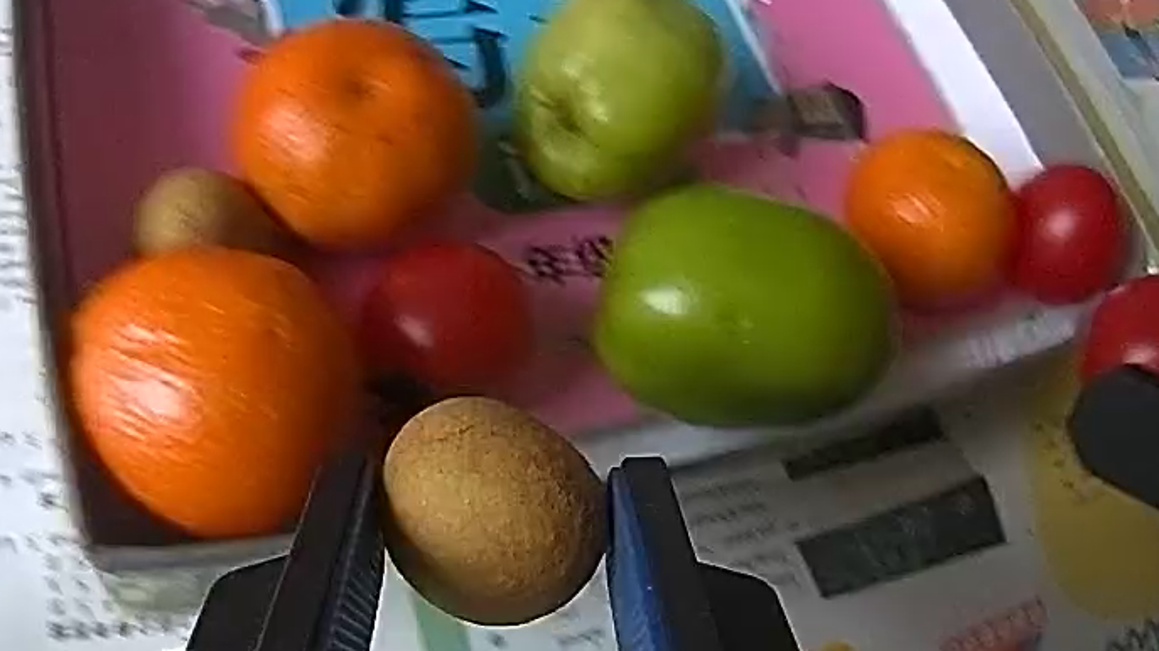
- Relative to the green fruit near [744, 307], which way is the small brown fruit near [501, 520] in the photo: right or left?
= left
- Is the small brown fruit near [501, 520] more than 5.4 cm wide from edge to edge? Yes or no?
= No
- can you tell me if the small brown fruit near [501, 520] is down or up from the green fruit near [744, 307] in the picture?
= down
